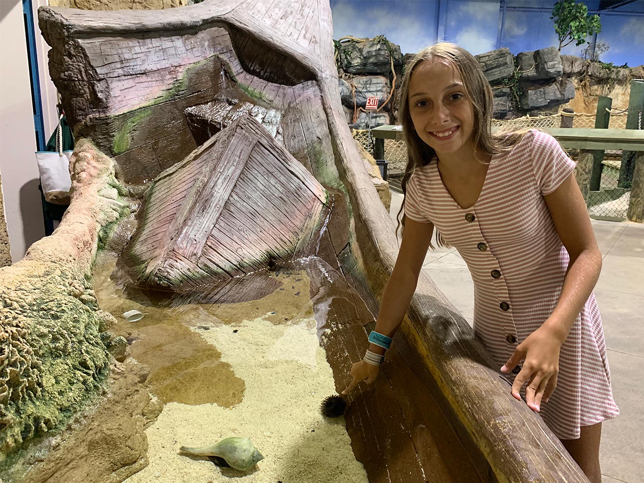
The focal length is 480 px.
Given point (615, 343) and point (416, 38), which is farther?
point (416, 38)

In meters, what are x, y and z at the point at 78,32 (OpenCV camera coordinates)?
(-1.48, -1.27, 2.89)

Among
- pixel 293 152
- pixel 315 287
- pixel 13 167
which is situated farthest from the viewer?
pixel 13 167

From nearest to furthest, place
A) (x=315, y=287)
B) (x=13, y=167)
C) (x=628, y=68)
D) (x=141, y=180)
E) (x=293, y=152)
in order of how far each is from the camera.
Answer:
(x=315, y=287), (x=141, y=180), (x=293, y=152), (x=13, y=167), (x=628, y=68)

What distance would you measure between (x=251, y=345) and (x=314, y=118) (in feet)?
8.16

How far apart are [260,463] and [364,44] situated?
1425 cm

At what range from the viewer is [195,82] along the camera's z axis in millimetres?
3553

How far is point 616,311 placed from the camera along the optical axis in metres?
3.23

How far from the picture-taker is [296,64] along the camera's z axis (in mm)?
4105

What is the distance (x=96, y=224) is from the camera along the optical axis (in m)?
2.62

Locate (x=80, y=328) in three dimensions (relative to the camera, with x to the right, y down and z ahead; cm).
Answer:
(-77, 28, 152)

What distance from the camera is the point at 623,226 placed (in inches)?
219

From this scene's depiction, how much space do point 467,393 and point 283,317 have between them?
1.15 meters

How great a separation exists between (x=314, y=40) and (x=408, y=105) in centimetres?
349

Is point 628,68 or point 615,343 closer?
point 615,343

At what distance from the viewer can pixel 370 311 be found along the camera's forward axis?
92.0 inches

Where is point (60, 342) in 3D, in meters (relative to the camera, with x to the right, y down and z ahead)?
(-0.78, 0.30, 1.41)

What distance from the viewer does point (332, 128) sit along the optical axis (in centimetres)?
397

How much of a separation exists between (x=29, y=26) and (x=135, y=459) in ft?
15.5

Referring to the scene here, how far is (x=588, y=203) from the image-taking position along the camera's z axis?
6.73 meters

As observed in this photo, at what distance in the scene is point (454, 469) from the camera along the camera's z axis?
1290mm

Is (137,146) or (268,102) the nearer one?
(137,146)

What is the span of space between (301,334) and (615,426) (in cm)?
142
